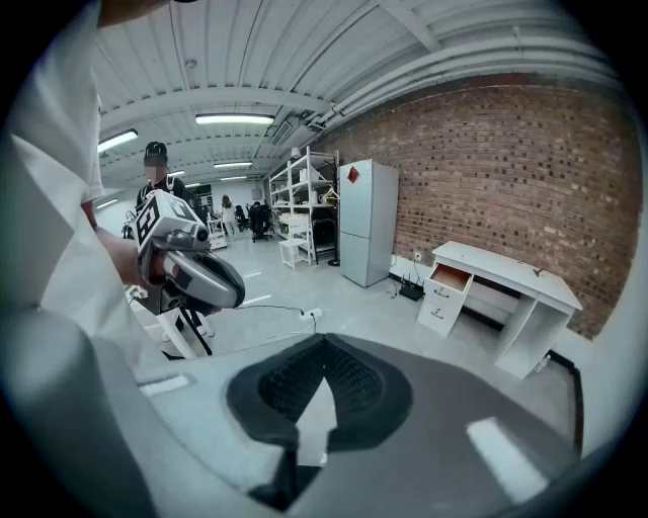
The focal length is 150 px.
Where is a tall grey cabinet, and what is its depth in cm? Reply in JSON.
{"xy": [366, 223], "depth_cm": 168.6}
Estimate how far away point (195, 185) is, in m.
4.681
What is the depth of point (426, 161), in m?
1.382
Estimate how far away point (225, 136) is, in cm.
279.0
